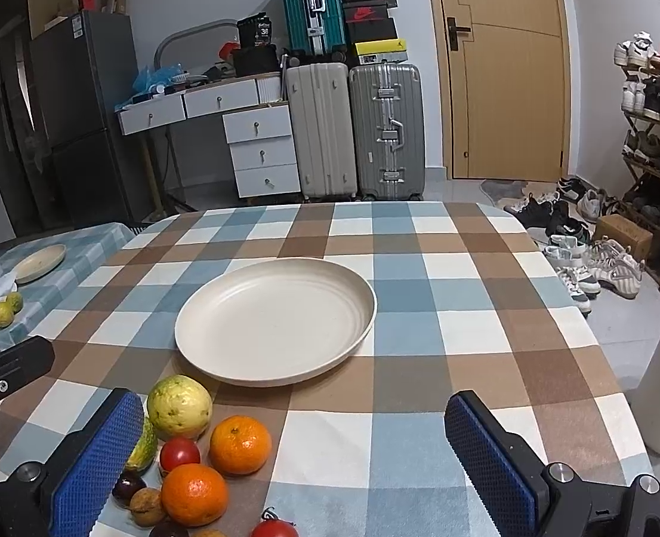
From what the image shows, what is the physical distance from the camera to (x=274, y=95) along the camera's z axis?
1.715m

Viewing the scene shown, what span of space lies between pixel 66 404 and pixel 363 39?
6.354 feet

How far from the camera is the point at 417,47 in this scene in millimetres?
1916

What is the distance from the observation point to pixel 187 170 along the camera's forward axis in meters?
2.312

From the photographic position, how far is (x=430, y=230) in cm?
54.3

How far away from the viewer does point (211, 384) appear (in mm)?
300

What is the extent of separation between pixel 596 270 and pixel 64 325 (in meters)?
1.542

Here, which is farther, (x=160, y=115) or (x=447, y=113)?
(x=447, y=113)

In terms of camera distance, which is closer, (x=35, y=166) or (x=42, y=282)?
(x=42, y=282)

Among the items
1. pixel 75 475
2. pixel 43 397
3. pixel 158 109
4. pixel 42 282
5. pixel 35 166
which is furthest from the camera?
pixel 35 166

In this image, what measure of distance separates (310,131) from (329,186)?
0.310m

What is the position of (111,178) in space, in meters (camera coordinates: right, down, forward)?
(-1.291, -0.568, 1.875)

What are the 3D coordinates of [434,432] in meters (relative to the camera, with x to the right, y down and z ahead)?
(0.079, 0.118, 0.241)

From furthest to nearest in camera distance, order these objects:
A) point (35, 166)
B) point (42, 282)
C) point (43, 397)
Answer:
1. point (35, 166)
2. point (42, 282)
3. point (43, 397)

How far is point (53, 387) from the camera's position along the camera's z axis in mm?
293

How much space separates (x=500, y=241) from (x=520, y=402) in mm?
299

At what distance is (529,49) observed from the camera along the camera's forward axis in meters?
1.810

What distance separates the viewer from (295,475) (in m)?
0.219

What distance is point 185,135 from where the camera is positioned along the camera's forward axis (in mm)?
2211

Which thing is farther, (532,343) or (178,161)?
(178,161)

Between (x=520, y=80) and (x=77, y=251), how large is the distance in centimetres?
253.9

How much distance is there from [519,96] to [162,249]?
2.365 meters

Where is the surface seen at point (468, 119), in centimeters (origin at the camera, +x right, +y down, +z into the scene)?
(90.6, -96.3, 211.8)
